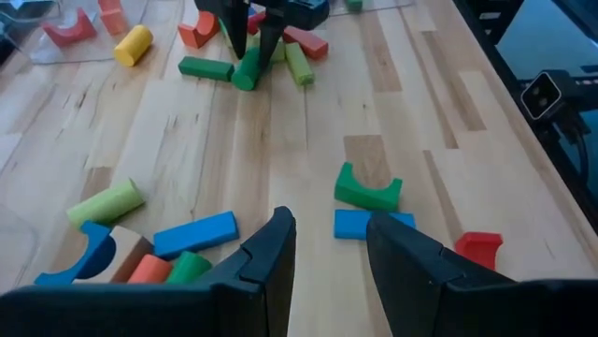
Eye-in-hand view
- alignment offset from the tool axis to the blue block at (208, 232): 9.8 cm left / 9.6 cm down
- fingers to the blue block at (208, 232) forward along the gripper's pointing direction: 15.1 cm
